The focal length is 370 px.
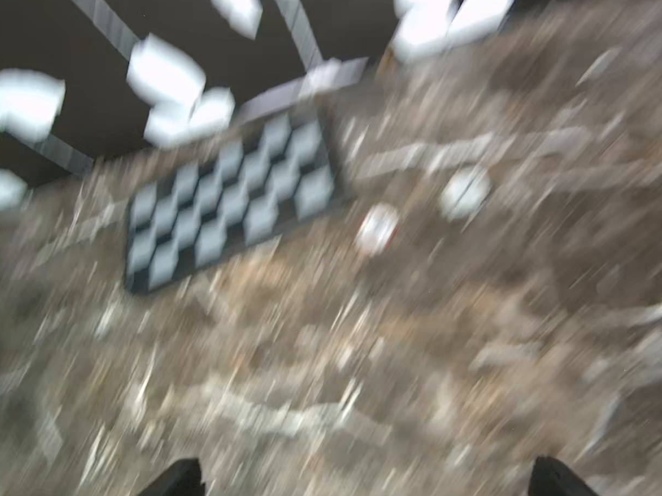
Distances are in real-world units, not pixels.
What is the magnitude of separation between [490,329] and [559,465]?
212 mm

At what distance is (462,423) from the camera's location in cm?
26.3

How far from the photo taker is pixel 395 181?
0.366 meters

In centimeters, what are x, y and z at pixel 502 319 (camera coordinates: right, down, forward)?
(13.7, 5.4, 27.8)

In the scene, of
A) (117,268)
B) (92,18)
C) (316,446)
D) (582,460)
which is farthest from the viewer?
(117,268)

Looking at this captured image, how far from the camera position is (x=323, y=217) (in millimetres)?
384

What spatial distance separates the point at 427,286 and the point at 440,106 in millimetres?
183

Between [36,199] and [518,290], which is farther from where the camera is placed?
[36,199]

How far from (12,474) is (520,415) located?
1.754ft

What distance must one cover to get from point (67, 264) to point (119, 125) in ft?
0.628

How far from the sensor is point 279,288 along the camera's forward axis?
374 millimetres

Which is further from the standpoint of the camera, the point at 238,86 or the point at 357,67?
the point at 238,86

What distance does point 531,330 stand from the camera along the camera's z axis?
26.7 centimetres

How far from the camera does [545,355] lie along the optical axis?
25.7 cm

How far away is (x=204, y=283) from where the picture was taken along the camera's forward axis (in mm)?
415

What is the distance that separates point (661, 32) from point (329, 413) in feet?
1.414

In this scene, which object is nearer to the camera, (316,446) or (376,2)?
(316,446)

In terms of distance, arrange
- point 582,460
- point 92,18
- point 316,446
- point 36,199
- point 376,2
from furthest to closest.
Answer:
1. point 36,199
2. point 92,18
3. point 376,2
4. point 316,446
5. point 582,460

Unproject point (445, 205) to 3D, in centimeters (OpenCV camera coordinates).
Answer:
(10.7, -3.6, 33.5)

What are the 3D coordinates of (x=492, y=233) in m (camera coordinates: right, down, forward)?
(0.141, -0.011, 0.308)

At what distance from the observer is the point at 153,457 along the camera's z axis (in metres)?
0.361

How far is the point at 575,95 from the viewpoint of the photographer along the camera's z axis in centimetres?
32.4

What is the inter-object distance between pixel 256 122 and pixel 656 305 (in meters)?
0.443
